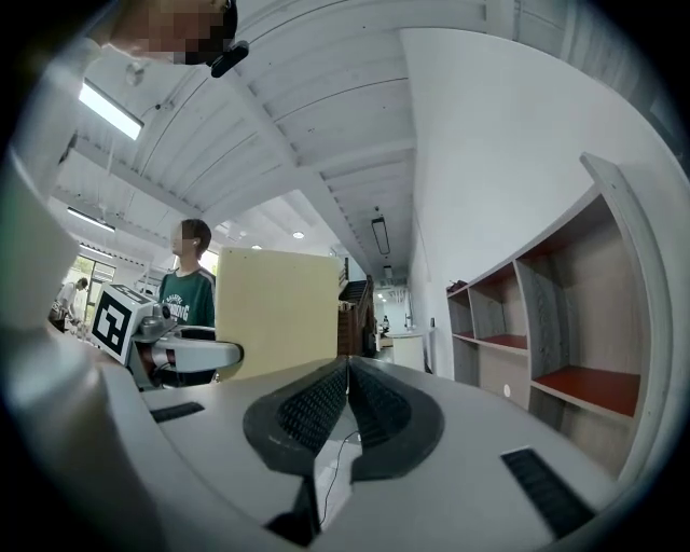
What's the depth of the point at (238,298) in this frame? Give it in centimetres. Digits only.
17
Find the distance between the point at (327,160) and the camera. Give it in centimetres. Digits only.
141
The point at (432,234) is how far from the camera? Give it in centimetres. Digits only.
145
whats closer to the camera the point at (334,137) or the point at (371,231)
point at (334,137)
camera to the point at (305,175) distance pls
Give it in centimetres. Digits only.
156
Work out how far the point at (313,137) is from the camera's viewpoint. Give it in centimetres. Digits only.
131
